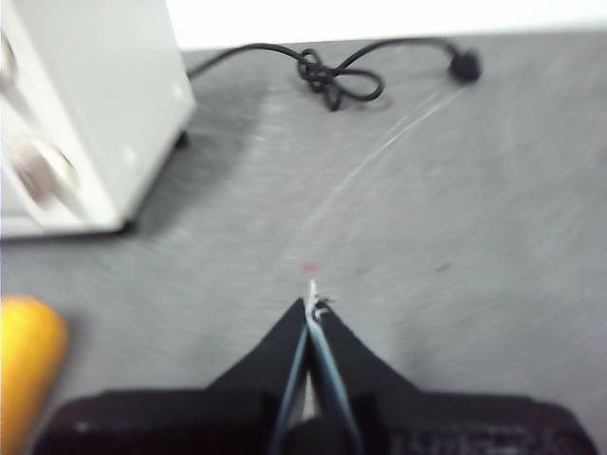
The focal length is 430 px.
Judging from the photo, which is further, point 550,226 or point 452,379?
point 550,226

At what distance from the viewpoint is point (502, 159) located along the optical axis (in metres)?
0.374

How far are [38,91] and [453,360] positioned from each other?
27.6 centimetres

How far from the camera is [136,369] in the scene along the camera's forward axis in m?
0.248

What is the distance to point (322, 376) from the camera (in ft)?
0.319

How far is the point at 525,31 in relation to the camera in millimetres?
620

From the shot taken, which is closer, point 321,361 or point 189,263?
point 321,361

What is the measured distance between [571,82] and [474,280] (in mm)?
335

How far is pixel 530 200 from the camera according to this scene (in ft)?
1.072

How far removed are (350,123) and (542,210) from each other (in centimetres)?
21.5

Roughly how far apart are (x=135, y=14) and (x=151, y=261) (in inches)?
7.60

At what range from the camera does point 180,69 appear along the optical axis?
42.0cm

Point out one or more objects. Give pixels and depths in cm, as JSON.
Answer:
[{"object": "corn", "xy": [27, 364], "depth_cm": 23.0}]

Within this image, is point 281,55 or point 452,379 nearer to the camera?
point 452,379

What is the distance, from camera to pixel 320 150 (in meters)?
0.421

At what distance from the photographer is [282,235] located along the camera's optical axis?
1.073ft

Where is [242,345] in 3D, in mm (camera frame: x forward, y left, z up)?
(253, 41, -71)

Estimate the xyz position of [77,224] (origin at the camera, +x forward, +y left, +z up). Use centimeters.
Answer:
(30.6, 16.6, 0.1)
